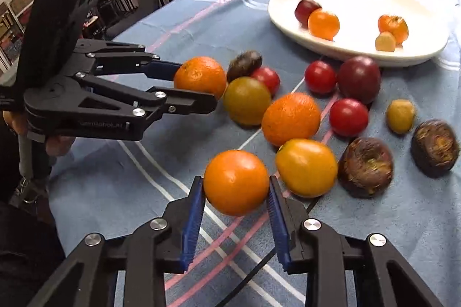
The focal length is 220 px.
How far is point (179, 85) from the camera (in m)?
0.180
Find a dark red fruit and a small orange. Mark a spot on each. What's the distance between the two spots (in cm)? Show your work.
Dark red fruit: at (320, 74), depth ≈ 18.2 cm
Small orange: at (201, 74), depth ≈ 17.5 cm
Difference in the image plane ≈ 10.2 cm
Depth difference = 18.2 - 17.5 = 0.7 cm
Distance = sqrt(difference in the image plane^2 + depth difference^2) = sqrt(10.2^2 + 0.7^2) = 10.2 cm
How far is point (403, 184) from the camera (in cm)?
12.5
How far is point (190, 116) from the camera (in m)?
0.218
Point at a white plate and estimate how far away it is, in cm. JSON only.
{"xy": [358, 4], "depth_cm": 28.7}
